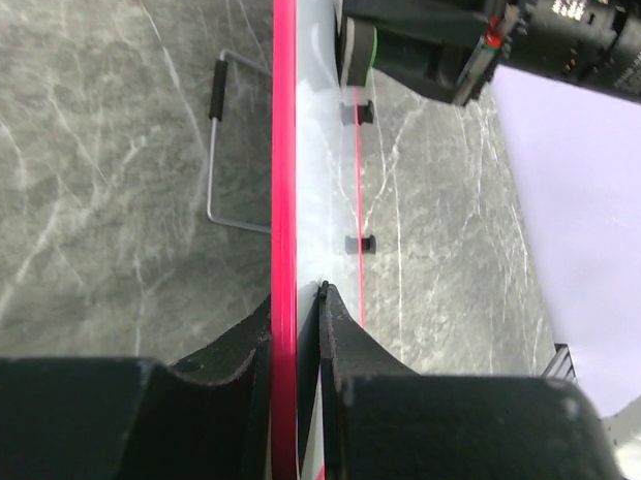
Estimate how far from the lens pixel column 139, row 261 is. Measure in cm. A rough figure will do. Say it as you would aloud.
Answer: Twenty-eight centimetres
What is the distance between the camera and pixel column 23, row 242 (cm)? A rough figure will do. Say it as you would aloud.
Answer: Twenty-three centimetres
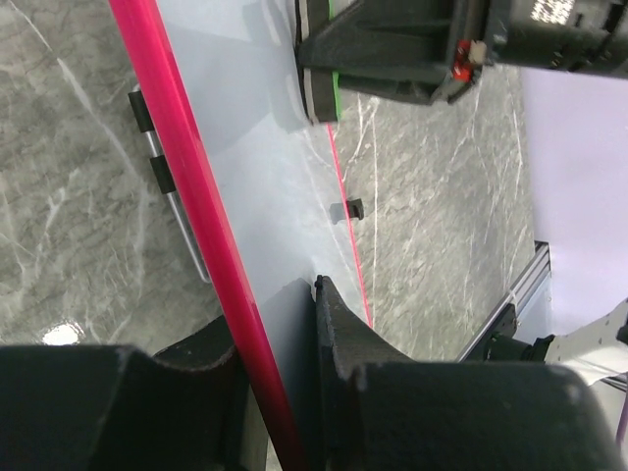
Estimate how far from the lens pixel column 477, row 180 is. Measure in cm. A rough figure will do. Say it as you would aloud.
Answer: Fifty-eight centimetres
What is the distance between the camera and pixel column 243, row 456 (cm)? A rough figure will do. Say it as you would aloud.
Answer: Eight centimetres
